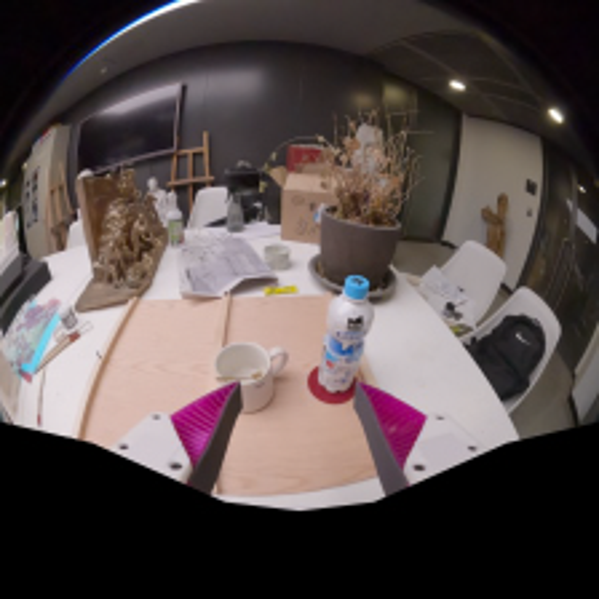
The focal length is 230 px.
1. For my depth test, please say which of the red coaster at (330,397) and the surface at (466,180) is the farther object.
the surface at (466,180)
2. For my depth test, please say which of the white mug at (247,373) and the surface at (431,188) is the farther object.
the surface at (431,188)
3. For my depth test, please say which of the surface at (421,233) and the surface at (191,148) is the farther object.
the surface at (421,233)
4. For my depth test, please say which of the surface at (244,180) and the surface at (402,386) is the farther object.
the surface at (244,180)
5. For this image, determine the depth of the surface at (156,191).
177 cm
6. What's the length of the vector from the red coaster at (330,397) to the white mug at (247,373)?
15 cm
